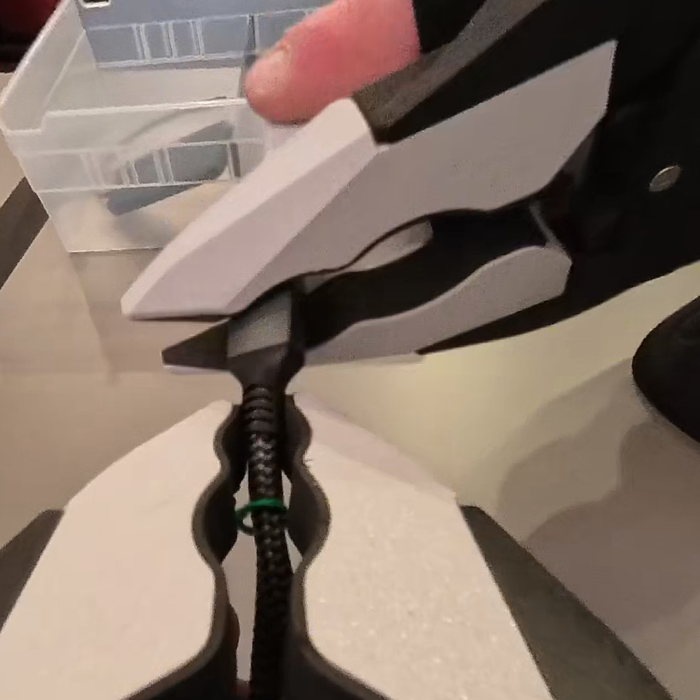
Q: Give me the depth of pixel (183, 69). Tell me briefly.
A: The camera sees pixel (183, 69) at a depth of 54.8 cm.
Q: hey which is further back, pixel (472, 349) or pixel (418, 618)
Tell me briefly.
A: Of the pair pixel (472, 349) and pixel (418, 618), the one farther out is pixel (472, 349).
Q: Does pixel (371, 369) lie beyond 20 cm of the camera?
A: Yep
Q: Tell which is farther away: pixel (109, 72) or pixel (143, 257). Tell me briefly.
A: Of pixel (109, 72) and pixel (143, 257), the camera is farther from pixel (109, 72).
